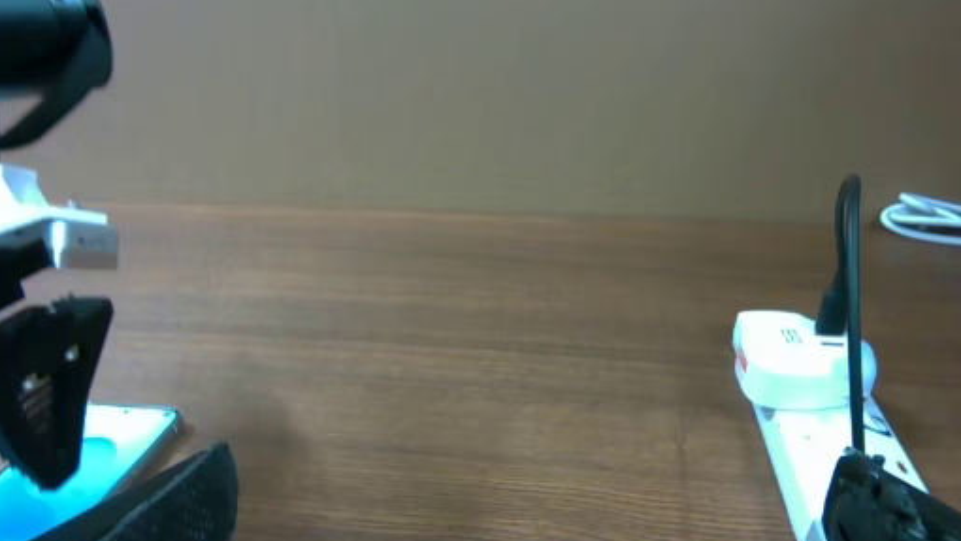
Prompt: Tell me the sideways distance I'd have to cover to line up with the phone. Answer in millimetres.
Response: 252 to the left

Prompt: Teleop check: in the wrist view, should I jog up or down to line up with the phone, and how far (millimetres)?
Response: 162 down

Prompt: Is the phone still farther away than 80 millimetres along the line the tool tip is pointing? (yes/no)
Response: yes

